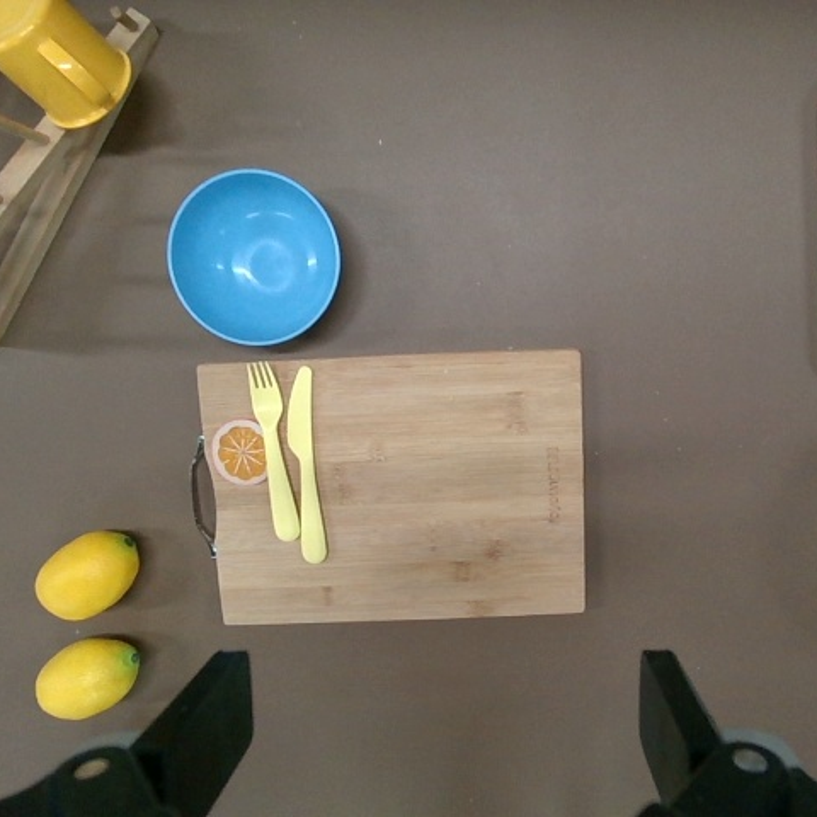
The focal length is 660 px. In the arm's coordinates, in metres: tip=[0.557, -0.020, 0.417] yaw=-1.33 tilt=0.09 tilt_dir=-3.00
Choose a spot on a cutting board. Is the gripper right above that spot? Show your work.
Cutting board: at (451, 451)
Where the gripper would land: (480, 405)
Gap right in the picture ~ -0.026 m
Gap up in the picture ~ -0.040 m
Picture right, in the arm's axes = (cos(yaw), sin(yaw)) = (cos(-1.33), sin(-1.33)) = (0.238, -0.971)
Picture up, in the arm's axes = (-sin(yaw), cos(yaw)) = (0.971, 0.238)
Move = gap right * picture right + gap up * picture up = -0.026 * (0.238, -0.971) + (-0.040) * (0.971, 0.238) = (-0.045, 0.016) m
Target = tip + move = (0.557, -0.020) + (-0.045, 0.016) = (0.512, -0.004) m
Length of the move = sqrt((-0.045)**2 + 0.016**2) = 0.048 m
Lined up (within 0.02 m)? 0.048 >= 0.02, so no
